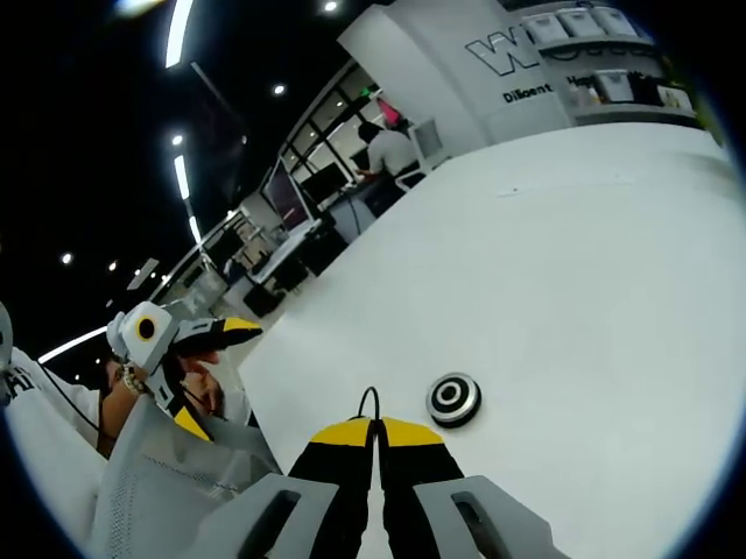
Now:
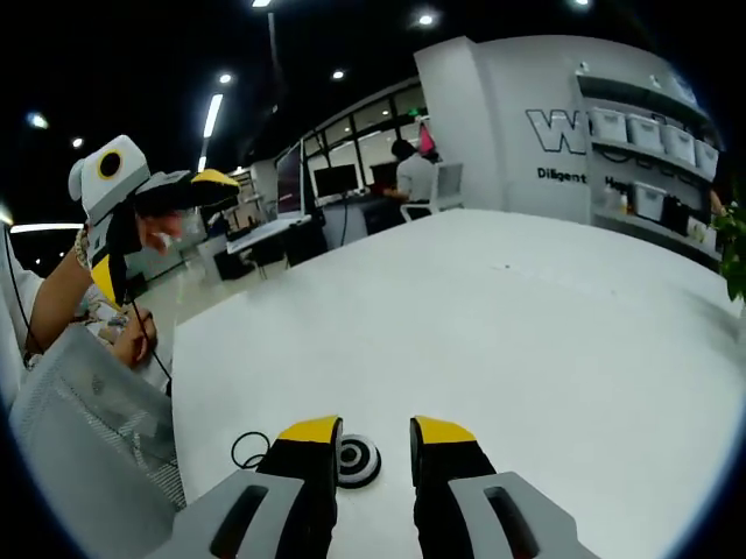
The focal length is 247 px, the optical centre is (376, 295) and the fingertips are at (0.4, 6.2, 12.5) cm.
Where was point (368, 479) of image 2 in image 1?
[469, 415]
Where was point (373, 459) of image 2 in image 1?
[472, 394]
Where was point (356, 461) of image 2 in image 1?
[456, 398]
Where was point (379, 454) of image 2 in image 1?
[478, 388]
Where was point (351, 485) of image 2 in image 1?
[454, 423]
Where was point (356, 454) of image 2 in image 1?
[455, 392]
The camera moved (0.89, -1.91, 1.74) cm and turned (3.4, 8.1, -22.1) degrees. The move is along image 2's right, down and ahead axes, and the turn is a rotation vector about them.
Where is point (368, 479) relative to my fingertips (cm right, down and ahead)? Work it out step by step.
Same point in image 1: (469, 415)
Lens distortion: too large to triangulate
Depth by eye ≈ 13.8 cm
Right of the camera ≈ -0.5 cm
Down from the camera ≈ 12.9 cm
Offset = (right, down, depth) - fingertips = (-0.5, 12.9, 13.8) - (0.4, 6.2, 12.5) = (-0.9, 6.7, 1.3) cm
If I closed now, would that point be between the fingertips? no
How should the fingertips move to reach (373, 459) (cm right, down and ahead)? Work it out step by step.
Same point in image 1: (472, 394)
Lens distortion: too large to triangulate
Depth by eye ≈ 14.6 cm
Right of the camera ≈ -0.2 cm
Down from the camera ≈ 11.5 cm
Offset = (right, down, depth) - fingertips = (-0.2, 11.5, 14.6) - (0.4, 6.2, 12.5) = (-0.6, 5.3, 2.1) cm
If I closed now, would that point be between the fingertips? no
